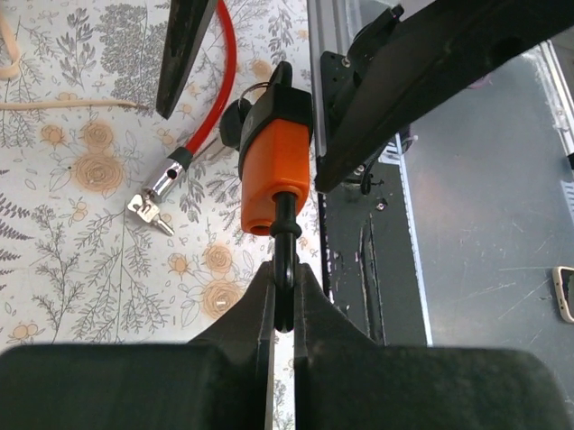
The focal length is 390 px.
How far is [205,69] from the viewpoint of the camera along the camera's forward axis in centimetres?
46.6

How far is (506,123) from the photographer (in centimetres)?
65.7

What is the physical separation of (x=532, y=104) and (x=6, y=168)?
81.7 centimetres

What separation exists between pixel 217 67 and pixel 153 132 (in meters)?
0.12

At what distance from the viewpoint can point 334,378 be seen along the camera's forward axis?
33 mm

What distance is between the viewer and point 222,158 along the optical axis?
43.1 centimetres

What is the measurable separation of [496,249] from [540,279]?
8.4cm

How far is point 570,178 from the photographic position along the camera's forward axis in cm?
67.1

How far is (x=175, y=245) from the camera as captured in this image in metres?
0.38

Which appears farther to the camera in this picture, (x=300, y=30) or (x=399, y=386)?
(x=300, y=30)

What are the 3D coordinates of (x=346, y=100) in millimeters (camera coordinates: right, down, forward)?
(72, -140, 474)

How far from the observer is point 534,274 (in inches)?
21.48

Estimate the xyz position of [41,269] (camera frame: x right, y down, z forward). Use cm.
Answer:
(-20.7, 4.6, 32.7)

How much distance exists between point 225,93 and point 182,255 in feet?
0.66

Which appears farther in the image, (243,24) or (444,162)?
(444,162)

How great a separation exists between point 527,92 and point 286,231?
78.8 centimetres

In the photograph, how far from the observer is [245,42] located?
19.97 inches

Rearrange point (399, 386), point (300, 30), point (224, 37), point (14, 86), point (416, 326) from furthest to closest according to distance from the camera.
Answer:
point (300, 30) → point (224, 37) → point (416, 326) → point (14, 86) → point (399, 386)

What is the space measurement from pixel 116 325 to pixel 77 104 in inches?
8.80

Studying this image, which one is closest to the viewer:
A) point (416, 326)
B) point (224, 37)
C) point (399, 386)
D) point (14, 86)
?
point (399, 386)

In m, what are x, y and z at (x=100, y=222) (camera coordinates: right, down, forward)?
(-0.172, 0.007, 0.359)

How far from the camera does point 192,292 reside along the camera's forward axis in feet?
1.20

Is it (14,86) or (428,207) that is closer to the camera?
(14,86)
